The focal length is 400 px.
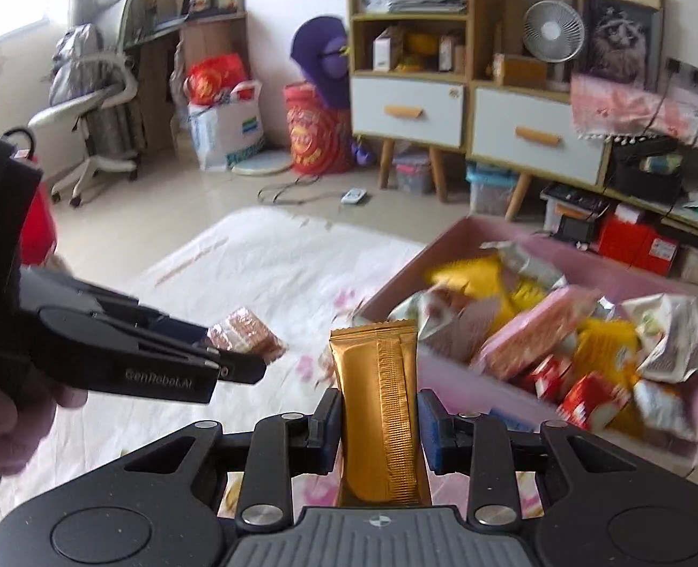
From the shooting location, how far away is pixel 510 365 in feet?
0.72

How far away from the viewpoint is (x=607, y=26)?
0.80 m

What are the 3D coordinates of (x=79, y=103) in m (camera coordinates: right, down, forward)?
(-1.252, -0.833, 1.383)

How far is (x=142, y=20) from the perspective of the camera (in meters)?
1.79

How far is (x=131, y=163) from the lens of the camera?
5.740ft

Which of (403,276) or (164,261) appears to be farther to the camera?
(164,261)

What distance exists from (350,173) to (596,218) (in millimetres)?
887

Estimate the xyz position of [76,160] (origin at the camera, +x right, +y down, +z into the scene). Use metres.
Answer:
(-1.680, -0.765, 1.937)

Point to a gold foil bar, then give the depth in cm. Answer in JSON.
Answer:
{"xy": [383, 407], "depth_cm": 11.8}

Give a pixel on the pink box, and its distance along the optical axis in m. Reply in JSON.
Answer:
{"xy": [407, 273], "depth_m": 0.322}

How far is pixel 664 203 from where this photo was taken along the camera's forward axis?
772 millimetres

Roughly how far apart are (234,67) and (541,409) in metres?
1.73

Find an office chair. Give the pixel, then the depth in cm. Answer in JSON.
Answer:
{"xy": [96, 102], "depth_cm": 146.9}

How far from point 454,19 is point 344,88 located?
1.582 ft

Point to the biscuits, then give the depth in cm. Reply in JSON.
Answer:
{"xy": [246, 337], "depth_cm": 22.7}

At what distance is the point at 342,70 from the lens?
119.1 centimetres

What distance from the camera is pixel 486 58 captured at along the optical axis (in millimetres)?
960

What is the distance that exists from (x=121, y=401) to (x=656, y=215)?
46.57 inches

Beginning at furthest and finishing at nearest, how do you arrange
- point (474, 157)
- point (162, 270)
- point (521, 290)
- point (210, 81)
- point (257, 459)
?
point (210, 81), point (474, 157), point (162, 270), point (521, 290), point (257, 459)

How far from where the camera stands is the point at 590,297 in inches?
8.83

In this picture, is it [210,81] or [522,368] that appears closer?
[522,368]
